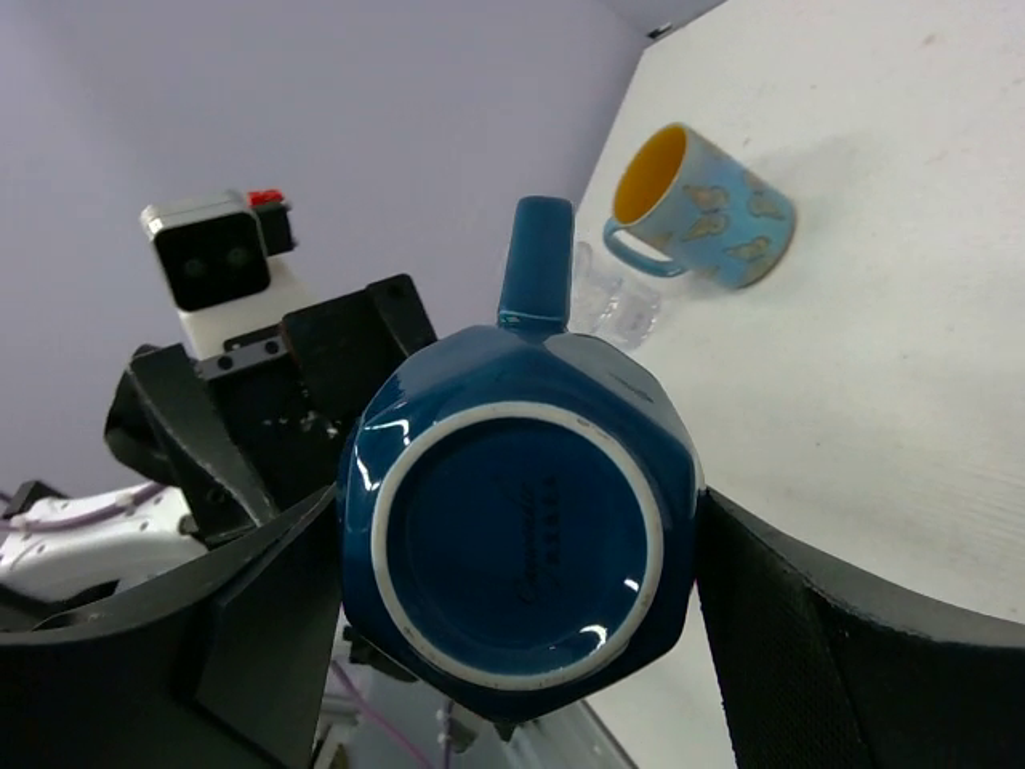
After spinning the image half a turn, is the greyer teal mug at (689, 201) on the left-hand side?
yes
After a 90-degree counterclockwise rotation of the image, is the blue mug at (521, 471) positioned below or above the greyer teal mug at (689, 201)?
below
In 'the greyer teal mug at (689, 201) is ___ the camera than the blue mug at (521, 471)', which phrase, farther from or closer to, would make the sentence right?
farther from
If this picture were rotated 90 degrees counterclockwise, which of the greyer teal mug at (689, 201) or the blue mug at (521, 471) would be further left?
the greyer teal mug
